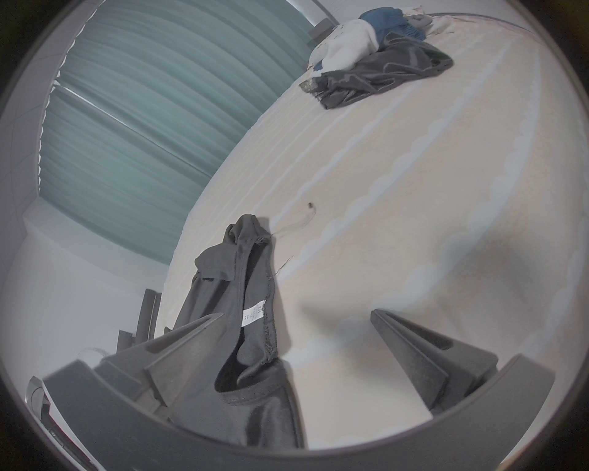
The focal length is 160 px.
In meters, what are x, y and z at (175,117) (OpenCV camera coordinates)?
(-1.023, -1.014, 0.965)

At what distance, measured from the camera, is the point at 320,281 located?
125mm

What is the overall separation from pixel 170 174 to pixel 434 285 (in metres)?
1.889

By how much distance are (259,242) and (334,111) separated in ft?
0.857

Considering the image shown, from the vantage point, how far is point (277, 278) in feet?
0.523

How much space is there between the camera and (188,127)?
1.067m

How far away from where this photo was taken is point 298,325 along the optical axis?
0.392ft

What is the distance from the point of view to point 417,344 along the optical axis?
1.87 inches

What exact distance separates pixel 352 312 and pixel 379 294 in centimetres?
2.2

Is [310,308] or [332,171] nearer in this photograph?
[310,308]

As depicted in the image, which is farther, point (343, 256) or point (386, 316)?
point (343, 256)

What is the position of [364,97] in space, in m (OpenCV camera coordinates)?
(0.113, -0.218, 0.189)

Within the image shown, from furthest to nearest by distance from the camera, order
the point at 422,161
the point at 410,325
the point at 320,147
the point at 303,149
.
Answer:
the point at 303,149, the point at 320,147, the point at 422,161, the point at 410,325

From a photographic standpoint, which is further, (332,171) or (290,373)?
(332,171)

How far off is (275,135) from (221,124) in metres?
1.170

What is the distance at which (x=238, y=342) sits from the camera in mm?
136

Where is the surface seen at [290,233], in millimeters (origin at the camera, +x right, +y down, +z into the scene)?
(-4, -3, 176)

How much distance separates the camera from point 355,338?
8.7 cm

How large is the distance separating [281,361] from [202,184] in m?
1.745

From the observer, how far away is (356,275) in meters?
0.106

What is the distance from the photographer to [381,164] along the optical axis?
129 millimetres

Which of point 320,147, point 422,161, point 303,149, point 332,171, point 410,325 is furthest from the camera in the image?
point 303,149

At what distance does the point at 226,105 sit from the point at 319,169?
145.9cm
